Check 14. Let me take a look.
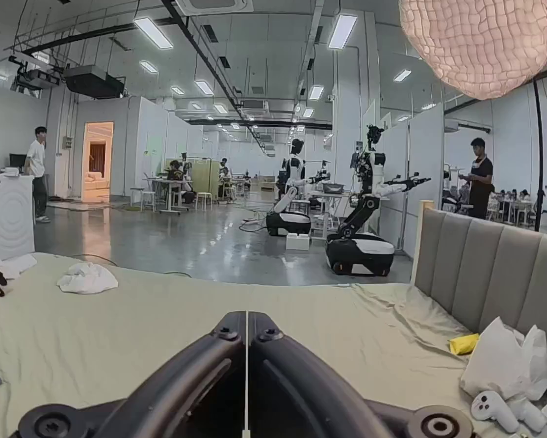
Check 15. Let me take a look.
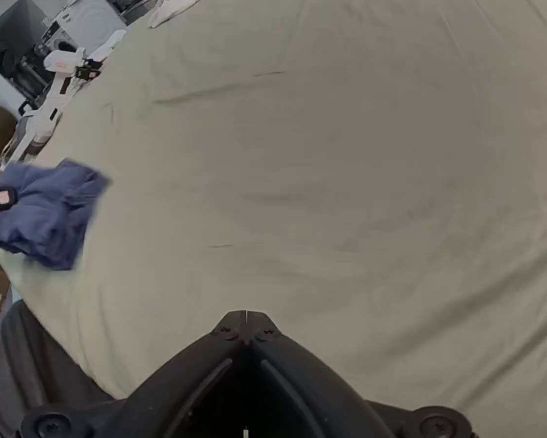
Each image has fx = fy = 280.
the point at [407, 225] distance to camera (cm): 16.6
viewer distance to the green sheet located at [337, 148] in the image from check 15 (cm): 21.2
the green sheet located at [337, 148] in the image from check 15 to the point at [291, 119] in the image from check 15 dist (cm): 6.0
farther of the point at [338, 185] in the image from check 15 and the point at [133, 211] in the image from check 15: point at [133, 211] in the image from check 15
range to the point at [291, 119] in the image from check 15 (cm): 24.6
